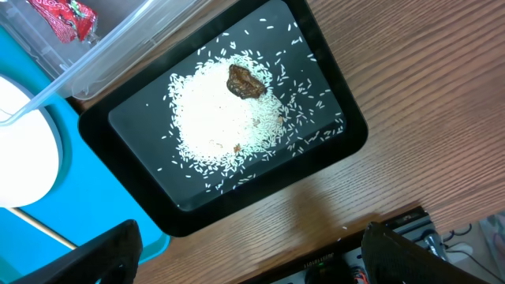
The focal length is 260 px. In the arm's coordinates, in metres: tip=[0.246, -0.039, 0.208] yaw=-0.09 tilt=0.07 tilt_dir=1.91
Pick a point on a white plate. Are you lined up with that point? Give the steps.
White plate: at (30, 143)
Where the gripper would land: (257, 105)
Offset right in the image ≈ -0.290 m
Offset up in the image ≈ -0.053 m
Image right, in the arm's axes = (cos(yaw), sin(yaw)) = (cos(-0.09), sin(-0.09)) = (0.996, -0.090)
Image up, in the arm's axes = (-sin(yaw), cos(yaw)) = (0.090, 0.996)
Move = offset right · image right + offset up · image up = -0.290 · (0.996, -0.090) + (-0.053) · (0.090, 0.996) = (-0.294, -0.027) m
Target = tip + move = (0.246, -0.039) + (-0.294, -0.027) = (-0.048, -0.066) m
Length of the move = √((-0.294)² + (-0.027)²) = 0.295 m
Lined up (within 0.02 m)? 0.295 ≥ 0.02, so no
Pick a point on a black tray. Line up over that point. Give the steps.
Black tray: at (183, 207)
Where the gripper would land: (257, 105)
Offset right in the image ≈ -0.099 m
Offset up in the image ≈ -0.146 m
Image right, in the arm's axes = (cos(yaw), sin(yaw)) = (cos(-0.09), sin(-0.09)) = (0.996, -0.090)
Image up, in the arm's axes = (-sin(yaw), cos(yaw)) = (0.090, 0.996)
Move = offset right · image right + offset up · image up = -0.099 · (0.996, -0.090) + (-0.146) · (0.090, 0.996) = (-0.112, -0.137) m
Target = tip + move = (0.246, -0.039) + (-0.112, -0.137) = (0.134, -0.176) m
Length of the move = √((-0.112)² + (-0.137)²) = 0.177 m
Lined up to begin with (within 0.02 m)? 0.177 ≥ 0.02, so no
